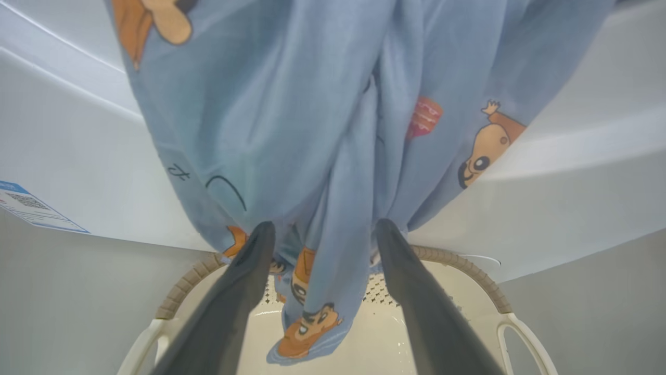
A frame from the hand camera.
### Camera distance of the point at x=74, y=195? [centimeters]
Approximately 19.3 centimeters

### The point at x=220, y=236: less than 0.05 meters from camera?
No

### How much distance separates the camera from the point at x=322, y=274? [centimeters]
Approximately 11.1 centimeters

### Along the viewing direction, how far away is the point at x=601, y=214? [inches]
Approximately 7.5 inches

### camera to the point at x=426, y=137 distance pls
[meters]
Approximately 0.100 meters

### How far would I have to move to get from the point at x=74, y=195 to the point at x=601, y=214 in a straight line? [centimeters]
Approximately 41.3 centimeters

